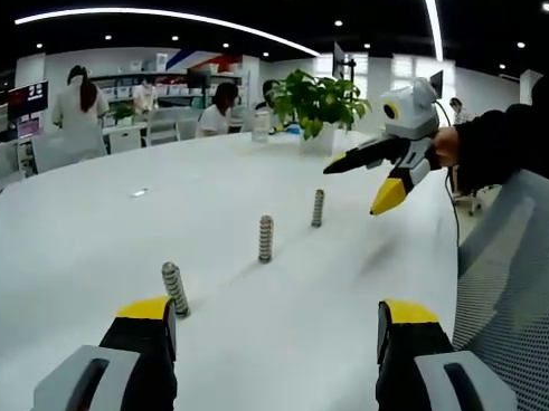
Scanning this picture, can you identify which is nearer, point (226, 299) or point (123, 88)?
point (226, 299)

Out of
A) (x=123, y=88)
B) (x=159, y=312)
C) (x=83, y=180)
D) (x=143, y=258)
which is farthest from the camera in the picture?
(x=123, y=88)

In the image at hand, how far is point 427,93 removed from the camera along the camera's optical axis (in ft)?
0.766

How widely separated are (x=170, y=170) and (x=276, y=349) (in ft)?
1.939

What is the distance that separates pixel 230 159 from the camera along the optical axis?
2.493 feet

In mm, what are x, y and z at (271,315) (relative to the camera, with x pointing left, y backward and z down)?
(4, -203, 102)

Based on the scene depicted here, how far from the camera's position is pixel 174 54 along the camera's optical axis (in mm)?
4710

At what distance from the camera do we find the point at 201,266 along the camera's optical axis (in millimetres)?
263

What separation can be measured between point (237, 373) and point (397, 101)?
0.341 metres

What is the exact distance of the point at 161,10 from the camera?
8.227 ft

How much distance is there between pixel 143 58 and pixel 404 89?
19.783 ft

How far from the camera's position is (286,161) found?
758 millimetres

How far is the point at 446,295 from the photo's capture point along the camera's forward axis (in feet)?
0.674

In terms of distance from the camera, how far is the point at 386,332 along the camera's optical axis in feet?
0.262

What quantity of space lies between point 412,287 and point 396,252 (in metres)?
0.074

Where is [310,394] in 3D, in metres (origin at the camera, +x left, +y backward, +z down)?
(-0.024, -0.128, 0.136)

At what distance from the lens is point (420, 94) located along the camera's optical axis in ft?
0.781

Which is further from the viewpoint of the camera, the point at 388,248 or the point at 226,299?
the point at 388,248

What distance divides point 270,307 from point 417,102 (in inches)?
11.89

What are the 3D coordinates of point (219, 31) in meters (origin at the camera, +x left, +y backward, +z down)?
(1.395, -4.558, -4.233)

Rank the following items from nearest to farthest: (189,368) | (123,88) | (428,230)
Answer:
(189,368) → (428,230) → (123,88)

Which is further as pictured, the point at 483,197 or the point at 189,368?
the point at 483,197

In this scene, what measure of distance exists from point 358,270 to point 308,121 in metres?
0.676
